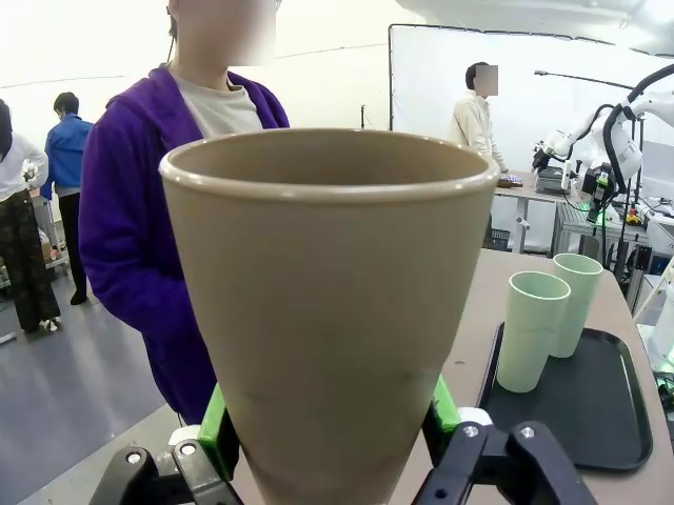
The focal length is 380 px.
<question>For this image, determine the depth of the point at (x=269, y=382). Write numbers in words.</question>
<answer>seven centimetres</answer>
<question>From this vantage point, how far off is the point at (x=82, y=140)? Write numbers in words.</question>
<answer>two hundred thirty-five centimetres</answer>
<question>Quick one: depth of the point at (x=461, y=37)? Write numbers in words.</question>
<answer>two hundred ninety-two centimetres</answer>
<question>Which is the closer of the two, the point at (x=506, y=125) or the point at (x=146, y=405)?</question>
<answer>the point at (x=146, y=405)</answer>
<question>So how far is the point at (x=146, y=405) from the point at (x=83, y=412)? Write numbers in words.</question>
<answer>thirty-eight centimetres</answer>
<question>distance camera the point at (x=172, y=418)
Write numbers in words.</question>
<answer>one hundred sixty-four centimetres</answer>
